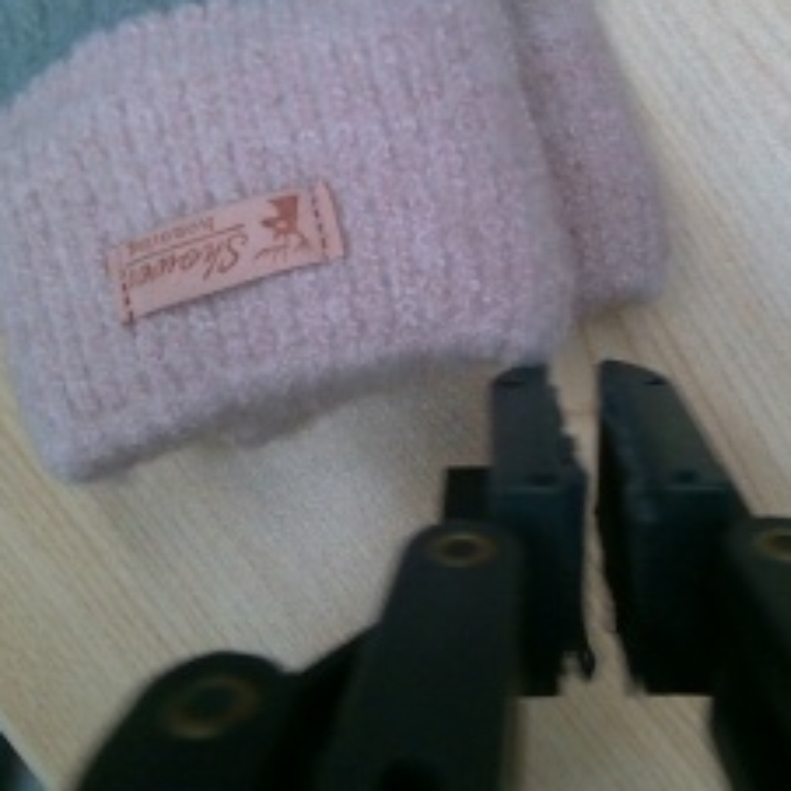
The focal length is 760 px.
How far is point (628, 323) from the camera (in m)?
0.132
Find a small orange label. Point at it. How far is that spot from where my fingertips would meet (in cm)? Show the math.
Where the fingertips would meet: at (569, 415), depth ≈ 11.2 cm
Small orange label: at (267, 236), depth ≈ 9.7 cm
Ahead = object depth - fingertip depth = 9.7 - 11.2 = -1.5 cm
Right of the fingertips ≈ -4.0 cm
Down from the fingertips ≈ -2.4 cm
Distance = √(ahead² + right² + down²) = √((-1.5)² + (-4.0)² + (-2.4)²) = 4.9 cm
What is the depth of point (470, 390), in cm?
13.2
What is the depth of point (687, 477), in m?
0.075
